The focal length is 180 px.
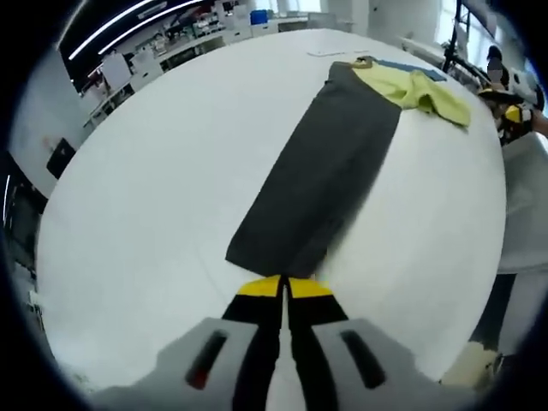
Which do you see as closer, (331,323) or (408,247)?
(331,323)

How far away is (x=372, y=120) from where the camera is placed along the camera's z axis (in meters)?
0.217

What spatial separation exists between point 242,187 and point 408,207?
175mm

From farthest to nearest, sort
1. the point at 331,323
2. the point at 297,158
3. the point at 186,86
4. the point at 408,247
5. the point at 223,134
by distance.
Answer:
the point at 186,86 > the point at 223,134 > the point at 297,158 > the point at 408,247 > the point at 331,323

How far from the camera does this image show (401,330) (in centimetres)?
9.9

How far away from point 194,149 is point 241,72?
0.925 feet

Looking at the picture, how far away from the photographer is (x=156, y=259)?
0.150 metres

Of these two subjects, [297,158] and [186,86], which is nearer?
[297,158]

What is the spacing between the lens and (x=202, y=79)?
0.380m

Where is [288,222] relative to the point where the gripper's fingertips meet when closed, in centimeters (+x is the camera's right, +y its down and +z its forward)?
(0.7, -3.2, 3.3)

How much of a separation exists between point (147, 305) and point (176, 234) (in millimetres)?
89

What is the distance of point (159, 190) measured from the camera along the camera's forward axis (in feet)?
0.639

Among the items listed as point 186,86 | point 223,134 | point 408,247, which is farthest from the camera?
point 186,86

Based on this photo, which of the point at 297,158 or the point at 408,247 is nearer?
the point at 408,247

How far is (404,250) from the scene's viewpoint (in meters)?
0.134

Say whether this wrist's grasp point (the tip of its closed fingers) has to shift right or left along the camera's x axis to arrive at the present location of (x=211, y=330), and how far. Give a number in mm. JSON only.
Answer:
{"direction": "left", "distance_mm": 26}

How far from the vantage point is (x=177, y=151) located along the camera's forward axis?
0.745 ft

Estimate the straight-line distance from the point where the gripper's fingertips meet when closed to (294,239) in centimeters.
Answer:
3.4

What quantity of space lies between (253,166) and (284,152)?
0.038 m

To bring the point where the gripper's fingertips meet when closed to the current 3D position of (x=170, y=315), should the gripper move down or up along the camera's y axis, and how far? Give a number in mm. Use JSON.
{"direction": "down", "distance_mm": 58}

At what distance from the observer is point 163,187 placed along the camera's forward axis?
195 millimetres

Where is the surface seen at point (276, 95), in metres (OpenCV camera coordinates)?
(-0.011, -0.180, 0.270)

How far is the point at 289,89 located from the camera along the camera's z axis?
0.278 metres

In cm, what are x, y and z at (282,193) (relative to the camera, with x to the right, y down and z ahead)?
(0.0, -0.7, 17.2)

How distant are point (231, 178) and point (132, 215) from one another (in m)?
0.155

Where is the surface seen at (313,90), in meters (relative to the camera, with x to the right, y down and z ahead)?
(0.055, -0.195, 0.271)

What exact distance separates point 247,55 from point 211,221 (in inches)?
23.24
